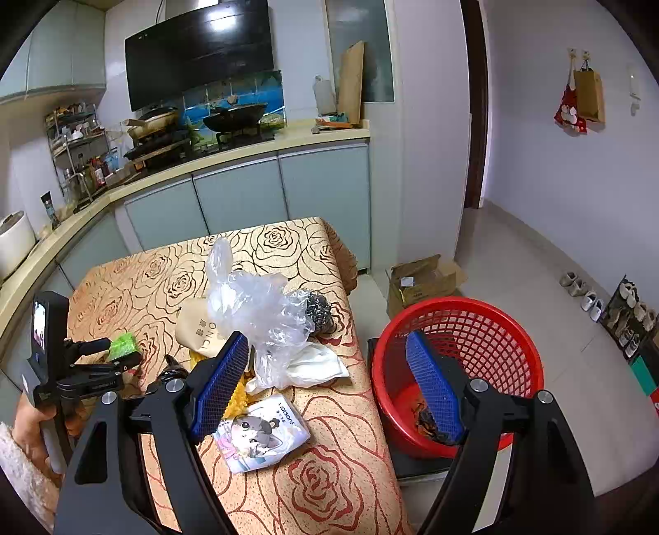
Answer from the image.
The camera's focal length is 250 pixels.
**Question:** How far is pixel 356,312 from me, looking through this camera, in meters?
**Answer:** 1.222 meters

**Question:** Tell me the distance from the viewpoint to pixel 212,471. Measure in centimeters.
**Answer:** 15.5 centimeters

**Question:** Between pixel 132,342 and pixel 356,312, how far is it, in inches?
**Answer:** 41.3 inches

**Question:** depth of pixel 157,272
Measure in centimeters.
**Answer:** 41.7 centimeters

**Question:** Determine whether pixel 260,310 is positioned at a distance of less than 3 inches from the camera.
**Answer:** No

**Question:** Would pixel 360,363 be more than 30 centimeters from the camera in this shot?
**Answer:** No

